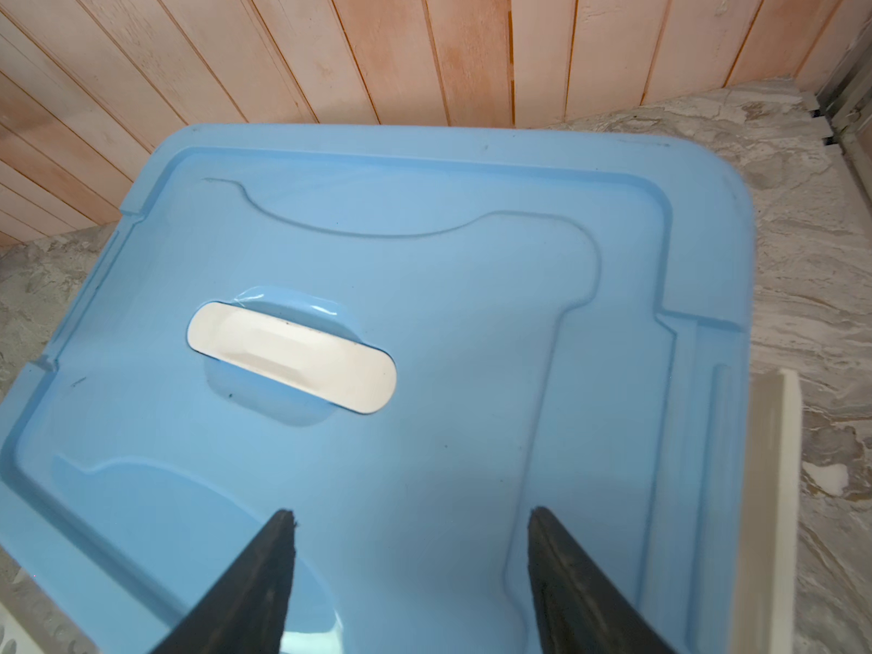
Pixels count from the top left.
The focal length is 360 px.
1. Please check if the fingers are aligned to the white handle at pixel (316, 362) within 1.7 cm.
nope
2. Please check if the fingers are aligned to the blue lid at pixel (542, 264) within 3 cm.
nope
3. Give the along-axis distance from the fingertip plane to the white handle at pixel (316, 362). Roughly is fine.
7 cm
